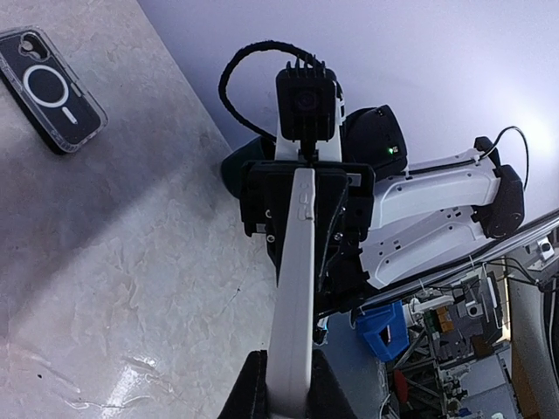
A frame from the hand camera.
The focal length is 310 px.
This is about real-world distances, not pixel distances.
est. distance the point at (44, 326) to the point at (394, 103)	63 centimeters.
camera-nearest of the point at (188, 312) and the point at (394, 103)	The point at (188, 312).
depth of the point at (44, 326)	17 centimeters.
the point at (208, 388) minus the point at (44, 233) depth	8 centimeters.
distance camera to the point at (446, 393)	271 centimeters.
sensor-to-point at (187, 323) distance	30 centimeters.
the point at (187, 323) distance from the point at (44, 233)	17 centimeters.
